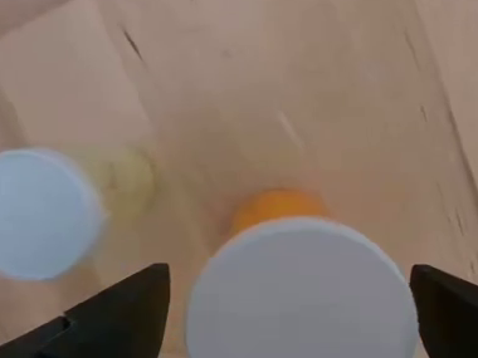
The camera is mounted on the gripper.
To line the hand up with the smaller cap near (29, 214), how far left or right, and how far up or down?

5.5 cm to the left, then 2.7 cm up

